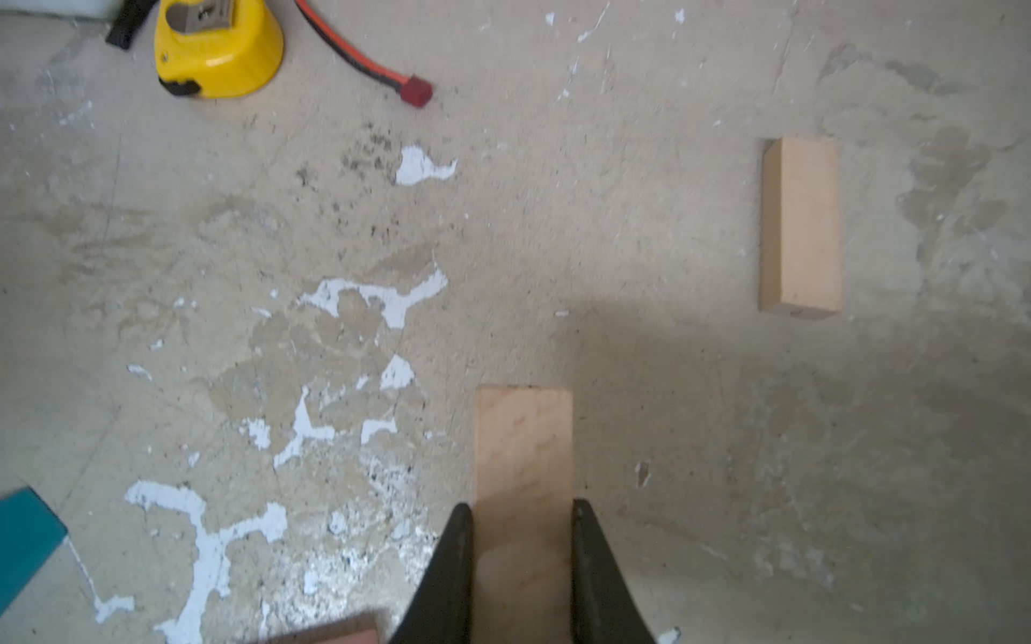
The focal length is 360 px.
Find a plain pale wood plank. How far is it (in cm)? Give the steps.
Position in the image: (524, 419)
Opposite edges: (473, 515), (570, 516)
Apparent span = √((570 - 473)² + (516 - 515)²) = 97 px
Actual span ≈ 2.2 cm
Distance from the camera = focal length × actual span / apparent span = 360 × 2.2 / 97 = 8.2 cm
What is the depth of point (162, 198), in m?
0.185
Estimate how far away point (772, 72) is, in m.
0.190
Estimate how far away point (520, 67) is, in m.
0.196
